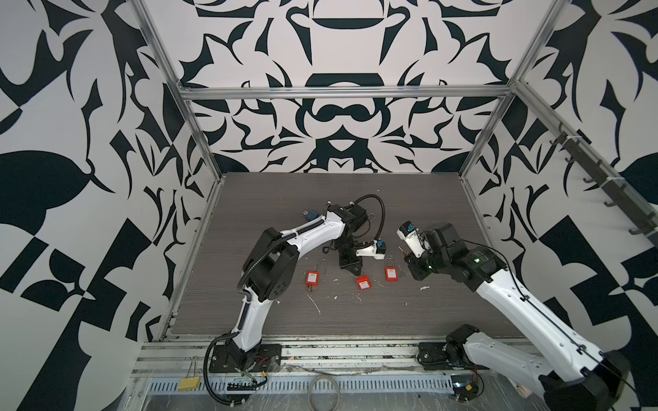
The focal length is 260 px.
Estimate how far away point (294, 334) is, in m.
0.802
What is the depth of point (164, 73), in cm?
88.5
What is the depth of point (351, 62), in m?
0.900
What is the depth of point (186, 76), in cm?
92.5
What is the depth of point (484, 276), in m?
0.497
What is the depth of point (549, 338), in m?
0.424
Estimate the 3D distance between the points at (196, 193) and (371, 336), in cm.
90.2
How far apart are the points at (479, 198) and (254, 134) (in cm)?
106.2
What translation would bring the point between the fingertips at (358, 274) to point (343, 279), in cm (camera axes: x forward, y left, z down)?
5.7, 4.7, 3.3
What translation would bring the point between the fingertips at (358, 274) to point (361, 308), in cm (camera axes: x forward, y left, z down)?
-0.5, -0.8, 11.0
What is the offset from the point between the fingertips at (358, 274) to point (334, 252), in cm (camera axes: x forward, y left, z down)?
-6.5, 7.9, -8.5
